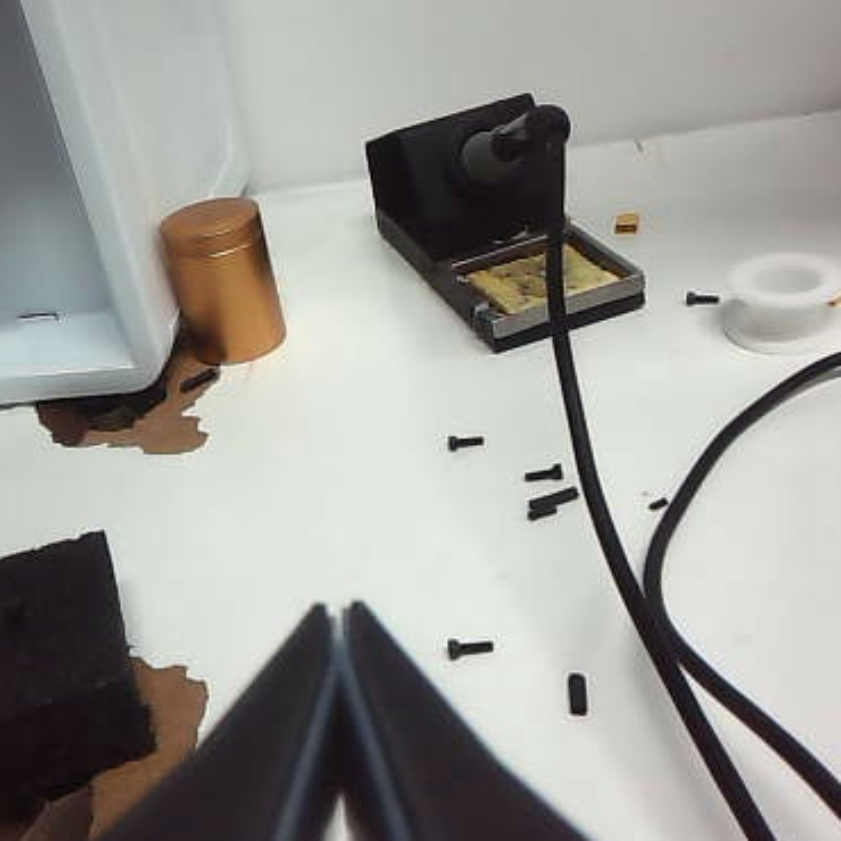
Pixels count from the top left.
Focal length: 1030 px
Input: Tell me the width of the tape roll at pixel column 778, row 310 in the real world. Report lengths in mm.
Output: It's about 40 mm across.
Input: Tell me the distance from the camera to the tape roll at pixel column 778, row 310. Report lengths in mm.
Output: Roughly 402 mm from the viewpoint.
